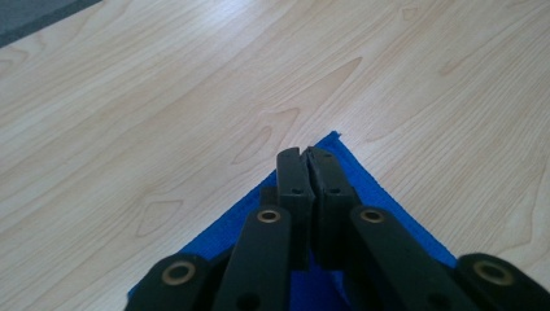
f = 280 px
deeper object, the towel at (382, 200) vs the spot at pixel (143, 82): the spot at pixel (143, 82)
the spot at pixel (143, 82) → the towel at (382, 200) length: 18.3 cm
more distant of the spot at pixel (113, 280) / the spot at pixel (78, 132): the spot at pixel (78, 132)
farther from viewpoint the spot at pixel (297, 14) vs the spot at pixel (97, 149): the spot at pixel (297, 14)
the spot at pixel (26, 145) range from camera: 17.9 cm
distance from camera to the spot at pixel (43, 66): 20.5 cm
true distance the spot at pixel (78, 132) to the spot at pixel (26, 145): 3.1 cm
